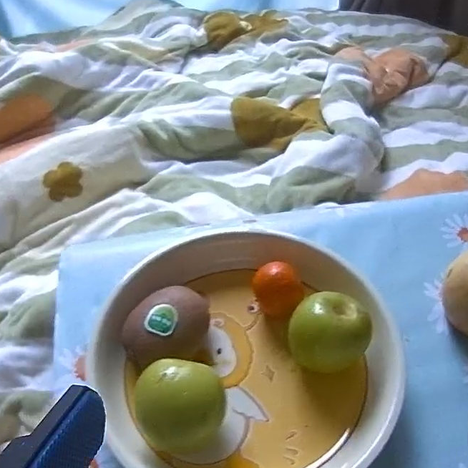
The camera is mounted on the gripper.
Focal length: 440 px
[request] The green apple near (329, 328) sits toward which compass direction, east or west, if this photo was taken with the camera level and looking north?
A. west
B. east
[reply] B. east
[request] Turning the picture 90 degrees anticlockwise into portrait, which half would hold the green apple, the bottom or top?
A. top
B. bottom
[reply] A. top
